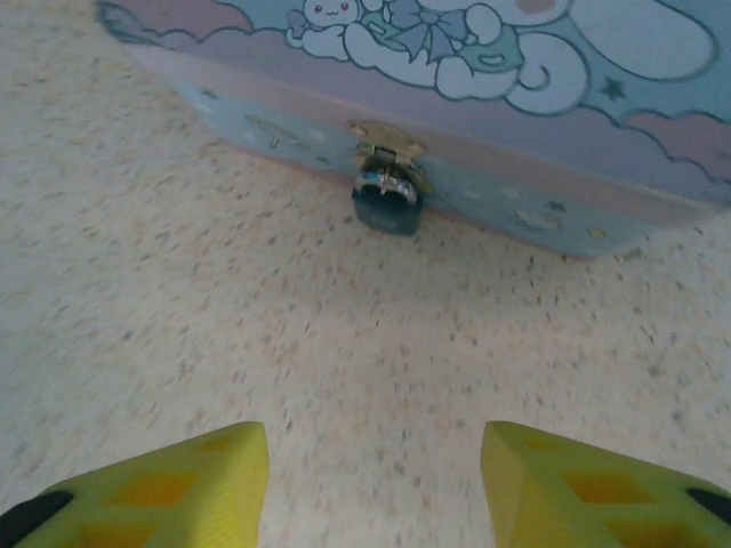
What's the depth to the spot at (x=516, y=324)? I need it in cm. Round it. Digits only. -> 17
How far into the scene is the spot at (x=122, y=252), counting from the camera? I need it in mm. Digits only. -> 189
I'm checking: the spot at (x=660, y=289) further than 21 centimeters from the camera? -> No
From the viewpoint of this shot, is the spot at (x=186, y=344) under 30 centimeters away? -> Yes
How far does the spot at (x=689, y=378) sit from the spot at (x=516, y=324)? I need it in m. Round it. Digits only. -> 0.06
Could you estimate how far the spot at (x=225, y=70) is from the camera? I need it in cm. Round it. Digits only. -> 11
